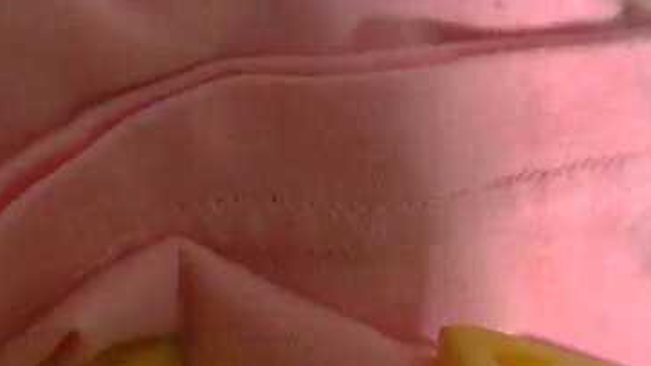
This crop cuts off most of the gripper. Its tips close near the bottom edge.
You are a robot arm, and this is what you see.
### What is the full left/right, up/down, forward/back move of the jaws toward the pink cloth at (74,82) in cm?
Move the gripper 2.6cm to the left, 3.9cm up and 0.3cm forward.

